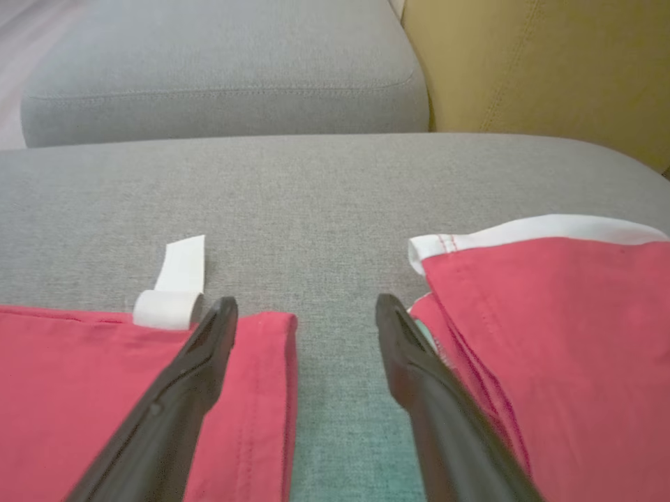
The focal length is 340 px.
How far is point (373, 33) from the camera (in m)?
0.470
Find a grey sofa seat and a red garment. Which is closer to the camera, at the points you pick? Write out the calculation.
Grey sofa seat: at (187, 68), depth ≈ 41.8 cm
Red garment: at (1, 388), depth ≈ 14.5 cm
Comparison: 14.5 < 41.8
Closer: red garment
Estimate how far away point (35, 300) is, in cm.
17.5
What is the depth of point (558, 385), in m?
0.108
